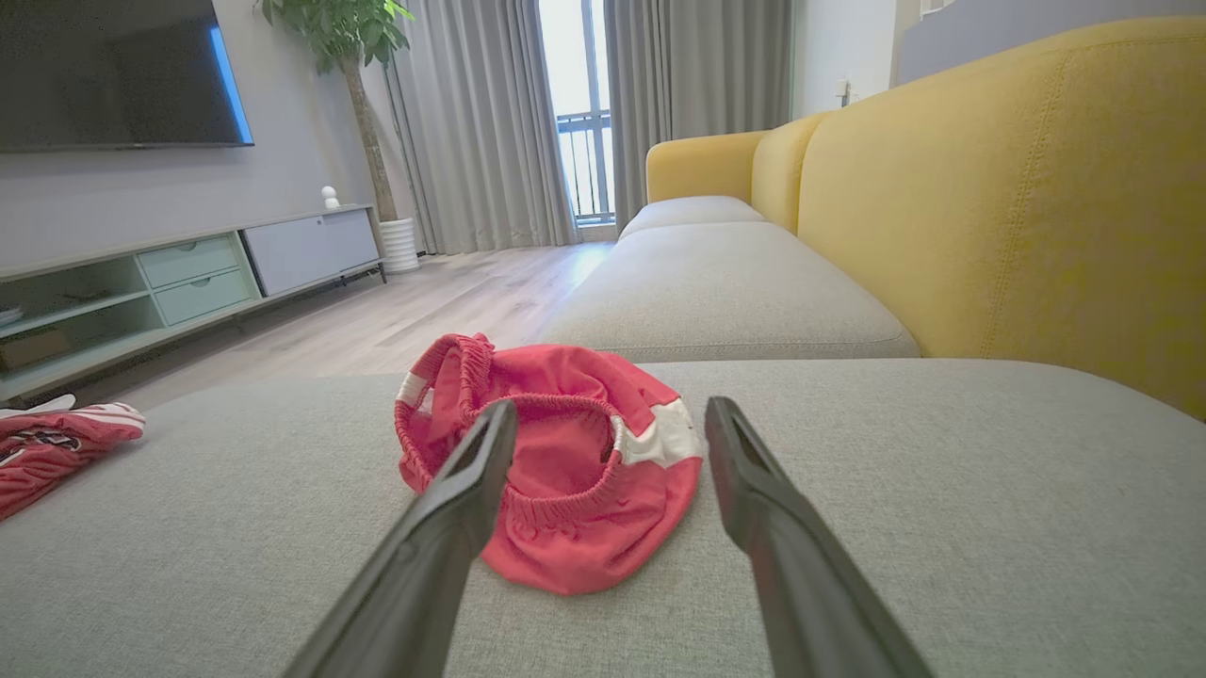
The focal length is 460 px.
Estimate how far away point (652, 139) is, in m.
3.411
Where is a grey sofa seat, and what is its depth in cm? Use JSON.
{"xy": [999, 476], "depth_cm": 27.0}
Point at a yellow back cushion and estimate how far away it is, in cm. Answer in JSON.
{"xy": [1002, 186], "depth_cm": 49.7}
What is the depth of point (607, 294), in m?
0.818
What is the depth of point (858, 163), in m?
0.935
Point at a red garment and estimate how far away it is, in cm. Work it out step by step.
Position in the image: (600, 417)
Edge pixels: (511, 580), (570, 346)
Size in pixels = sqrt((570 - 511)**2 + (580 - 346)**2) = 241 px
True size ~ 12.9 cm
Depth = focal length * true size / size in pixels = 460 * 12.9 / 241 = 24.6 cm
